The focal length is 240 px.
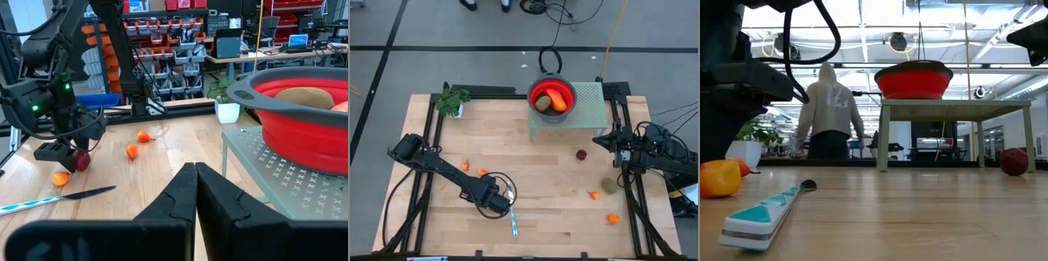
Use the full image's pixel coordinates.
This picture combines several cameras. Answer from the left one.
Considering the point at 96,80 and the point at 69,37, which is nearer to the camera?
the point at 69,37

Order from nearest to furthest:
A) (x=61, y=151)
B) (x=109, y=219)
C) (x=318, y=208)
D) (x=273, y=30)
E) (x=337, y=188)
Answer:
1. (x=318, y=208)
2. (x=337, y=188)
3. (x=109, y=219)
4. (x=61, y=151)
5. (x=273, y=30)

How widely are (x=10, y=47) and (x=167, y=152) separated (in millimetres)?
539

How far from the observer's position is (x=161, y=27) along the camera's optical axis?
2.285 metres

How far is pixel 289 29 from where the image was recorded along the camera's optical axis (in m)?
4.293

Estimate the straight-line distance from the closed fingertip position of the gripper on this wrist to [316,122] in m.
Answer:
0.149

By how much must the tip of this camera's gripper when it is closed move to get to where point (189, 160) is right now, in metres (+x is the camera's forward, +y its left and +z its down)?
(0.466, -0.027, 0.053)

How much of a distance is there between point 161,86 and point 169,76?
5.21 inches

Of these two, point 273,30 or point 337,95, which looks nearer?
point 337,95

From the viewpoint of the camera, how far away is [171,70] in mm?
2496

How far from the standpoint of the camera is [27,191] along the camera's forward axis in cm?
49.2

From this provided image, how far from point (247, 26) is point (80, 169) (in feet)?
12.537

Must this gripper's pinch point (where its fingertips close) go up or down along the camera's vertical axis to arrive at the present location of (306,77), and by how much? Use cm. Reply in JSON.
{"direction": "up", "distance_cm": 9.8}

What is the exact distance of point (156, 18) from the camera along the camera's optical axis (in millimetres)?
2246

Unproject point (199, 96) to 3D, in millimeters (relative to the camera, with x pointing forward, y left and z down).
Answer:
(2617, -282, -373)

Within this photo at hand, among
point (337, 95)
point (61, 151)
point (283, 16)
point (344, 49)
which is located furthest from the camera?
point (283, 16)

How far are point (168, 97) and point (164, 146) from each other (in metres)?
1.938

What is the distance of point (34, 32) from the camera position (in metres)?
0.439

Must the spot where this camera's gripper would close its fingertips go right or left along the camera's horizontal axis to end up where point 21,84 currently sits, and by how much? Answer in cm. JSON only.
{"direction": "left", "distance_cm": 26.7}

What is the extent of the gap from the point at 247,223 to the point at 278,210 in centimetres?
18.9

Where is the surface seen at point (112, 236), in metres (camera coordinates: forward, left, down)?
(0.035, 0.009, 0.016)

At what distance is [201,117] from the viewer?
81.5 centimetres

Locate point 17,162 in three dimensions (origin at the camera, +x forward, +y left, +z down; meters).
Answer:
(0.608, 0.414, 0.084)

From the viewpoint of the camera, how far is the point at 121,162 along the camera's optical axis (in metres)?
0.581

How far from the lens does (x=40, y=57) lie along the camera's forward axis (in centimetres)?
41.3

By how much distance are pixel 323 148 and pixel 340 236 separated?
219 mm

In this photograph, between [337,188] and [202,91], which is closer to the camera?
[337,188]
